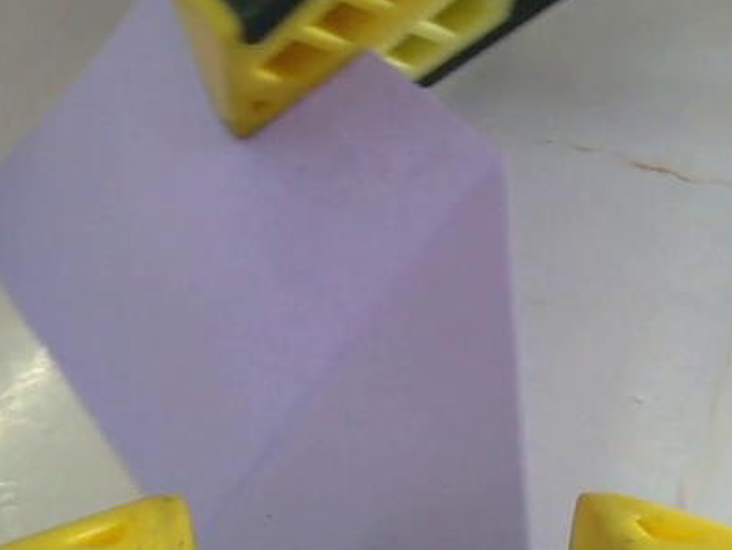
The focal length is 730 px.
closer to viewer point (359,511) vs point (60,12): point (359,511)
closer to viewer point (705,175) vs point (446,45): point (446,45)
point (25,368) distance to camera: 162 mm
3D distance between point (705,175) and point (60,12): 181 mm
estimated depth of point (123,274): 171 mm
